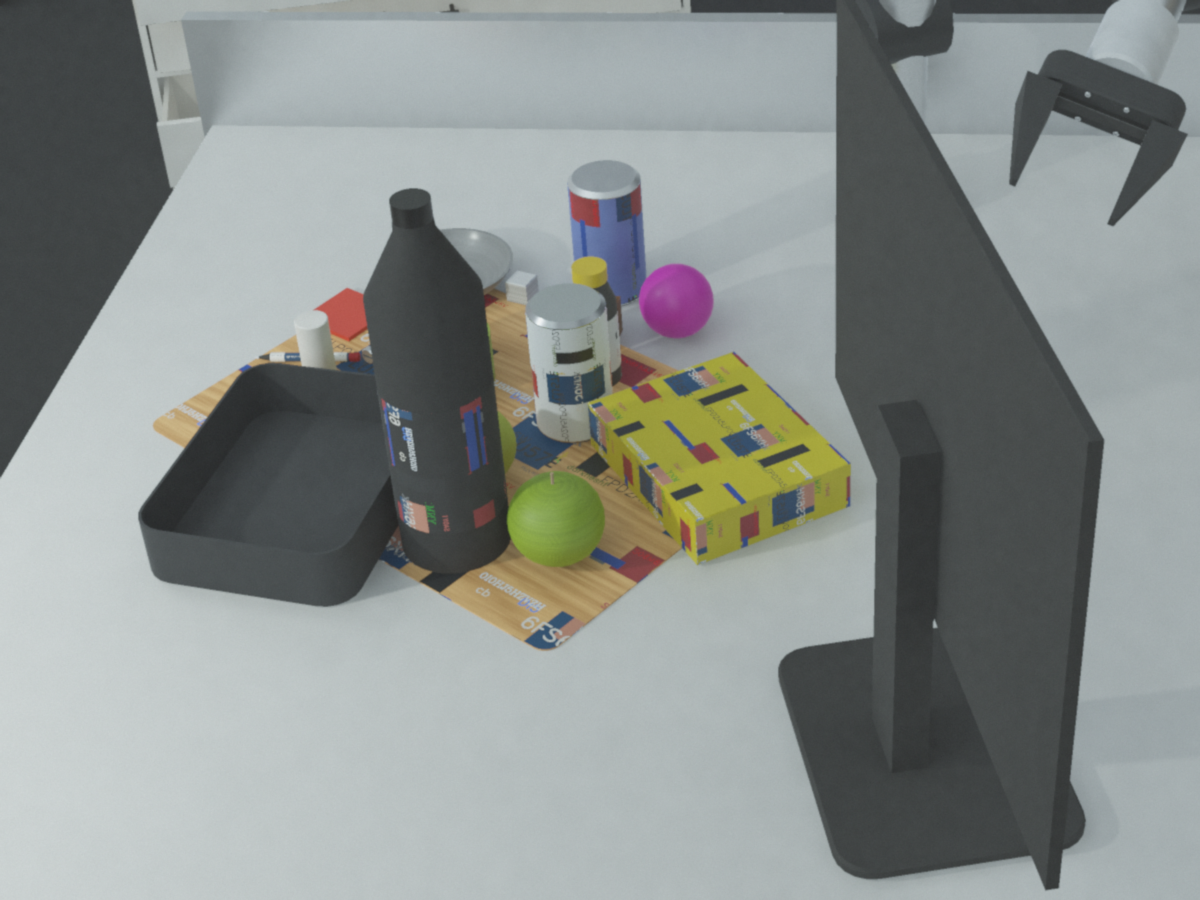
how far away is the bottle at (436, 394) from the camera in this shot
[1] 45.4 feet [2] 5.0 feet [3] 10.4 feet [4] 21.7 feet
2
how far away is the ball at (676, 300) from the camera in this shot
[1] 6.0 feet [2] 46.3 feet [3] 11.8 feet [4] 23.4 feet
1
how far away is the bin at (278, 490) from the camera in this shot
[1] 5.6 feet [2] 2.8 feet
1
how far away is the box at (719, 457) from the camera in this shot
[1] 5.4 feet [2] 3.2 feet
1
how far away is the spot at pixel (798, 489) from the camera in this shot
[1] 5.3 feet [2] 3.6 feet
1
how far away is the spot at pixel (534, 364) from the camera in this shot
[1] 5.6 feet [2] 3.0 feet
1
Find the distance between the spot at pixel (197, 197) and the camera.
[1] 13.2 feet [2] 25.1 feet [3] 7.0 feet
3
Estimate how far from the lens the spot at pixel (1185, 442) is.
[1] 10.0 feet [2] 5.6 feet
2
